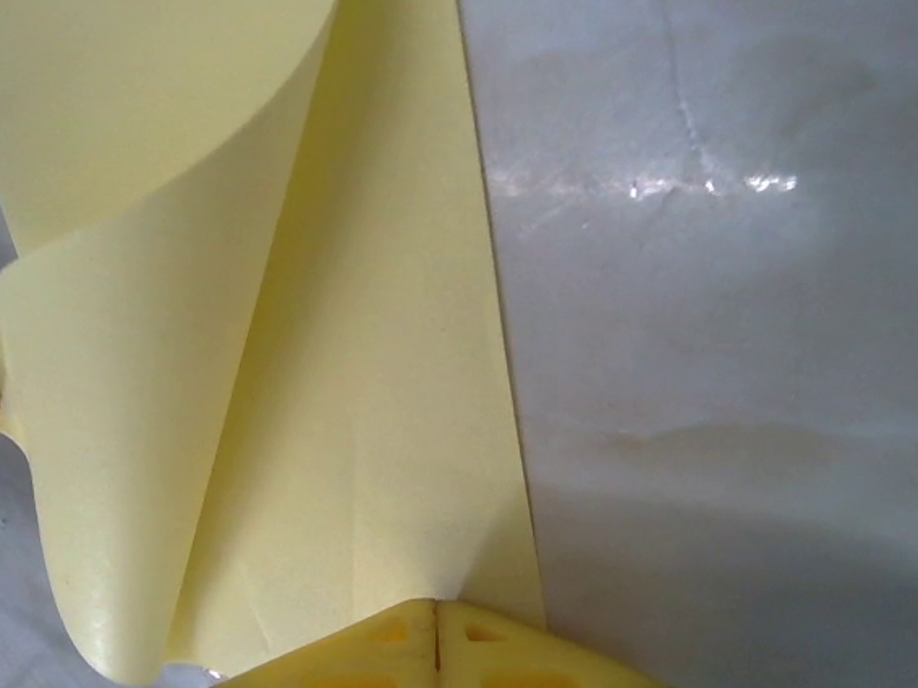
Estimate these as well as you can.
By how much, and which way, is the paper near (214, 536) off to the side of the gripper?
1.5 inches left

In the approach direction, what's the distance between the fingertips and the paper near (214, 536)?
0.9 inches

